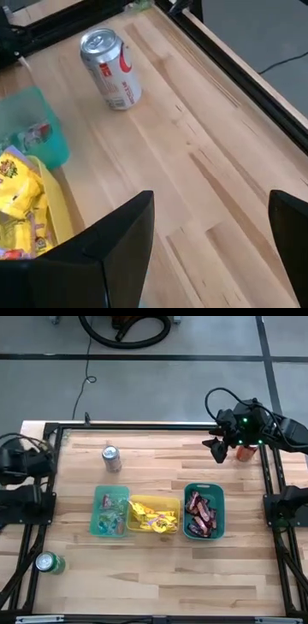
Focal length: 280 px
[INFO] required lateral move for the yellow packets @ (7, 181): left
